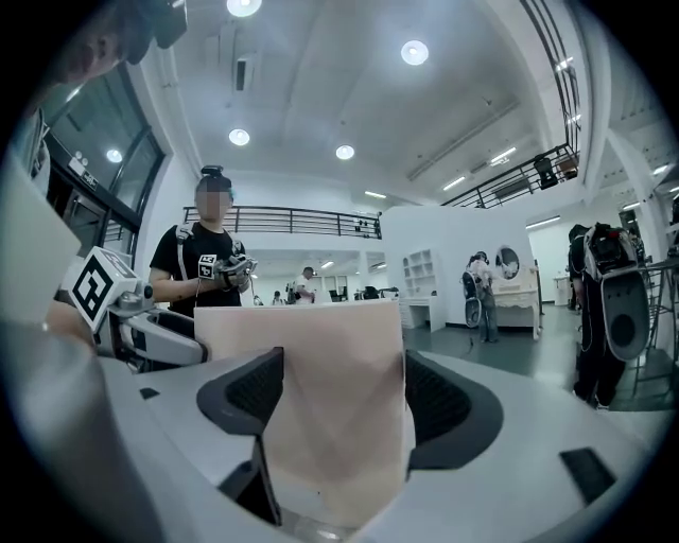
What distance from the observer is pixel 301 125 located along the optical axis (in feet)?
12.06

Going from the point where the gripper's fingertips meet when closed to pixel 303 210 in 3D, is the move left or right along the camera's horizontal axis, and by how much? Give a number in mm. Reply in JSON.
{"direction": "left", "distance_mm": 1174}

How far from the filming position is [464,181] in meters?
5.62

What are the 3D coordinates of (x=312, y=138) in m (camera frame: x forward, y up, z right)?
(4.181, 4.298, -0.975)

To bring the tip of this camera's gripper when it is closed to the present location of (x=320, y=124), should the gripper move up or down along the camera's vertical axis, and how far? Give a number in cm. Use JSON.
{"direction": "up", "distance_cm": 446.0}

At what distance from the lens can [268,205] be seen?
435.6cm

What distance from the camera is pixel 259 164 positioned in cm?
419.4

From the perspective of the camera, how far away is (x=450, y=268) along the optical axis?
3117 millimetres

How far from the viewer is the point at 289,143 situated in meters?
4.24

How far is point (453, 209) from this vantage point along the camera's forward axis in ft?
9.63

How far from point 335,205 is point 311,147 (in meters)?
2.18

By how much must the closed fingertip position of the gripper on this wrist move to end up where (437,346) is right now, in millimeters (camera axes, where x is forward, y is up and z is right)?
(2189, -1177, 1583)

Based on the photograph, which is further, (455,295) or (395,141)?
(395,141)

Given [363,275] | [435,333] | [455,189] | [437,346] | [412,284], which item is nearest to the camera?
[437,346]

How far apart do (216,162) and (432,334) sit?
24.167 feet

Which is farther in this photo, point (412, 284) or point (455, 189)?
point (455, 189)

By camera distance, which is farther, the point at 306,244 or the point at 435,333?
the point at 306,244

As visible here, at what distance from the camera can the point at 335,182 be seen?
5.34m

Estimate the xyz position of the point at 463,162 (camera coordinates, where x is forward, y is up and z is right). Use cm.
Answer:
(482.9, 448.6, 490.2)

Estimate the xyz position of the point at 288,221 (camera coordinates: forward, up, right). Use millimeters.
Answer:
(4376, 1493, -1591)

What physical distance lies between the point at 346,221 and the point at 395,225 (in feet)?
5.34

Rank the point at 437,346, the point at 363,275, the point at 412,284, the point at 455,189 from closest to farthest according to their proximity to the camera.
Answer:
the point at 437,346
the point at 412,284
the point at 363,275
the point at 455,189

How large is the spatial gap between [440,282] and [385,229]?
2503mm

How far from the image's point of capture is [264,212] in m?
4.12

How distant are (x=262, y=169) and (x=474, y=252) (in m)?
6.16

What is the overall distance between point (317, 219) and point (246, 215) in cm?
209.5

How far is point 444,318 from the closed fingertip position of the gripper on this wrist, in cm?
397.2
